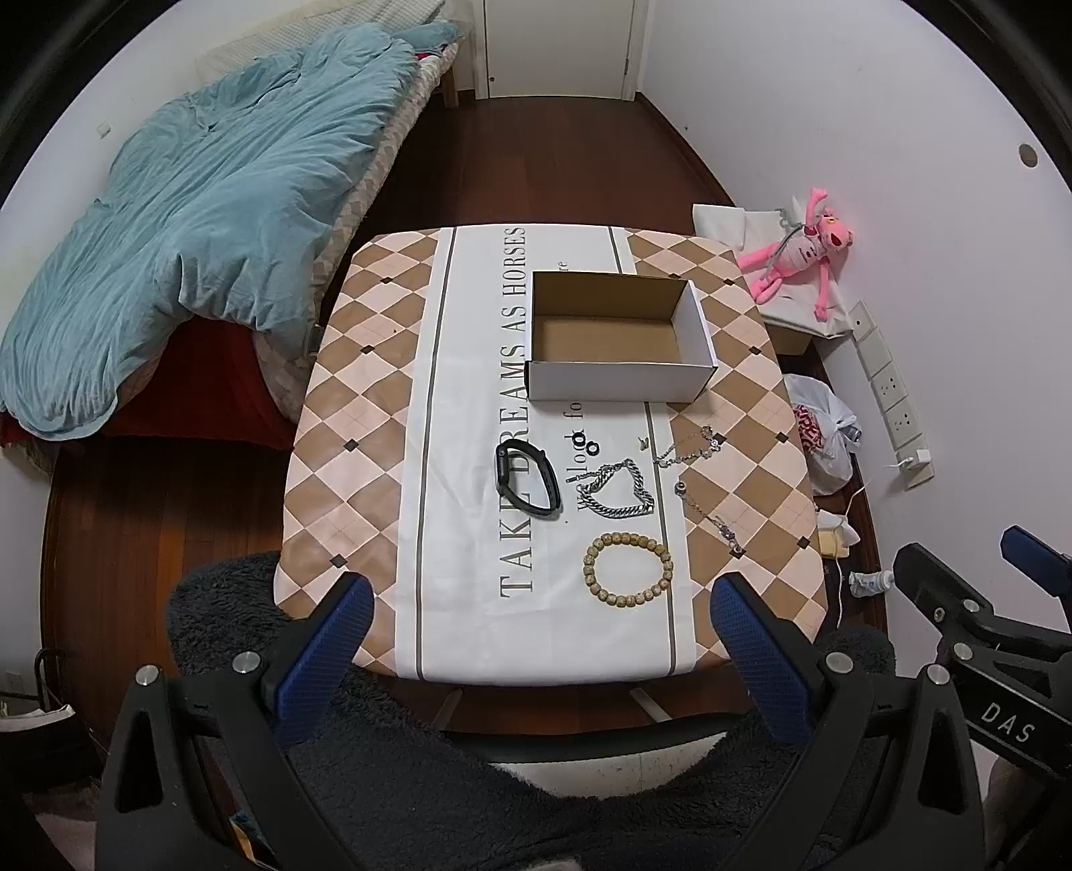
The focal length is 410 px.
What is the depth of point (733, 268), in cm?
51.2
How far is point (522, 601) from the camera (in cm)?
34.3
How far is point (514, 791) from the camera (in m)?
0.254
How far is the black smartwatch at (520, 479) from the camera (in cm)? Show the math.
True span ≈ 5.3 cm
Edges: (497, 488), (552, 469)
Apparent span = sqrt((552 - 497)^2 + (488 - 469)^2) = 58 px
Distance = focal length * true span / apparent span = 410 * 5.3 / 58 = 37.5 cm
